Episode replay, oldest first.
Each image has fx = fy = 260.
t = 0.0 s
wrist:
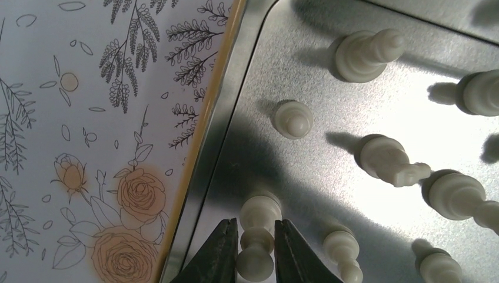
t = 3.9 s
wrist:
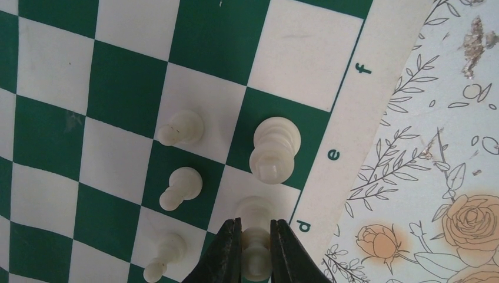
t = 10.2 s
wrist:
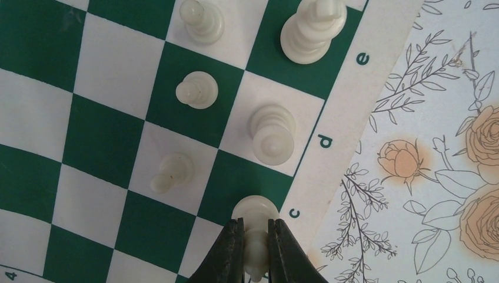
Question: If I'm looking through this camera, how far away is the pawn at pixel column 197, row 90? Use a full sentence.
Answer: In camera coordinates, the pawn at pixel column 197, row 90 has a depth of 9.5 centimeters.

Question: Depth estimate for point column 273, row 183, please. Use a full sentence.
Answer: Looking through the camera, point column 273, row 183 is about 12.0 centimeters away.

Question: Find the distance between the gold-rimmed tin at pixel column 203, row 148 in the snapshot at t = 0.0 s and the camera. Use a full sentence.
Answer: In camera coordinates, the gold-rimmed tin at pixel column 203, row 148 in the snapshot at t = 0.0 s has a depth of 11.6 centimeters.

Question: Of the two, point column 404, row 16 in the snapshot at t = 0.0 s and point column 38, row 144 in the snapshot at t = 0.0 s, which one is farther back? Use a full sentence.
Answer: Of point column 404, row 16 in the snapshot at t = 0.0 s and point column 38, row 144 in the snapshot at t = 0.0 s, the one farther from the camera is point column 38, row 144 in the snapshot at t = 0.0 s.

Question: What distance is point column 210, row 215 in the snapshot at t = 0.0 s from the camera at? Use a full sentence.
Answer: By my estimate, point column 210, row 215 in the snapshot at t = 0.0 s is 12.4 centimeters from the camera.

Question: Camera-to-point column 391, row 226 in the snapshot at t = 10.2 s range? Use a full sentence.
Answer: The camera is separated from point column 391, row 226 in the snapshot at t = 10.2 s by 12.0 centimeters.

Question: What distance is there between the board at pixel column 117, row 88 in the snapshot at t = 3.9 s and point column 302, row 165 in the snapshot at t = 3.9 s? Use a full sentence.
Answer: The board at pixel column 117, row 88 in the snapshot at t = 3.9 s and point column 302, row 165 in the snapshot at t = 3.9 s sit about 9.3 centimeters from each other.

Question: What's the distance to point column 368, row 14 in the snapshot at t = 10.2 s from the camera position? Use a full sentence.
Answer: The range from the camera to point column 368, row 14 in the snapshot at t = 10.2 s is 10.0 centimeters.

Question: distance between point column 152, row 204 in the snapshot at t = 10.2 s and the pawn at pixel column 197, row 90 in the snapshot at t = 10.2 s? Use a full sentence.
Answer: A straight line from point column 152, row 204 in the snapshot at t = 10.2 s to the pawn at pixel column 197, row 90 in the snapshot at t = 10.2 s would be 6.8 centimeters long.

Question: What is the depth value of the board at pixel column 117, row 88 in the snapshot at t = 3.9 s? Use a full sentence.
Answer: Seen from the camera, the board at pixel column 117, row 88 in the snapshot at t = 3.9 s lies at a depth of 12.0 centimeters.

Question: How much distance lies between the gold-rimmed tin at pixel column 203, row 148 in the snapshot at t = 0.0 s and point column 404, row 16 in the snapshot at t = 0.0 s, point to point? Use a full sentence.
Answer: Measured in 3D, the distance from the gold-rimmed tin at pixel column 203, row 148 in the snapshot at t = 0.0 s to point column 404, row 16 in the snapshot at t = 0.0 s is 10.0 centimeters.

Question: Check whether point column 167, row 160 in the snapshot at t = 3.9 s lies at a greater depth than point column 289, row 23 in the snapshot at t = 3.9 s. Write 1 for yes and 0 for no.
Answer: 1

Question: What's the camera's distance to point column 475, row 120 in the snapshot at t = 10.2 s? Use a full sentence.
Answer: Measured from the camera, point column 475, row 120 in the snapshot at t = 10.2 s is 10.6 centimeters away.

